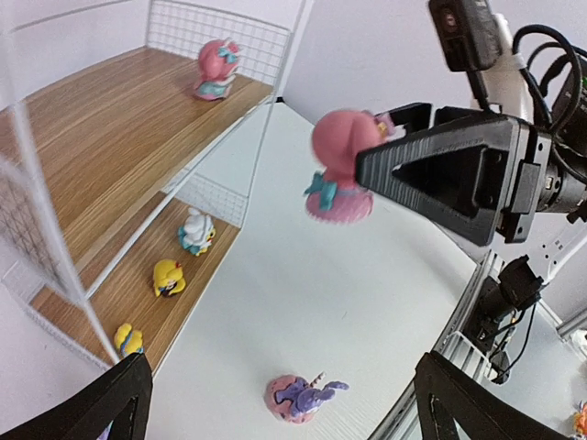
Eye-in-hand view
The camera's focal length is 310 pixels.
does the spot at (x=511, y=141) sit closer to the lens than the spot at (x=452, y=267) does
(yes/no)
Yes
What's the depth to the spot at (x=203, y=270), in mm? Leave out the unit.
423
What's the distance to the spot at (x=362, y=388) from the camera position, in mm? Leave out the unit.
374
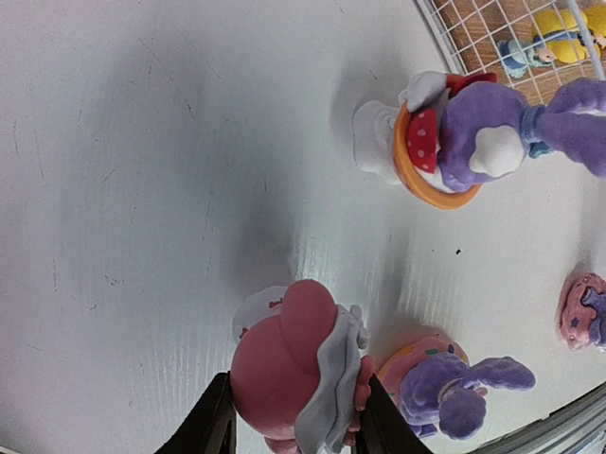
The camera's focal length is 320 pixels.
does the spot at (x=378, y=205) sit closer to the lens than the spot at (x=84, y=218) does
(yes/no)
No
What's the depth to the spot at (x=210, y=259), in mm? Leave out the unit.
133
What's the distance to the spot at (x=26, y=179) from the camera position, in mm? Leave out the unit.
113
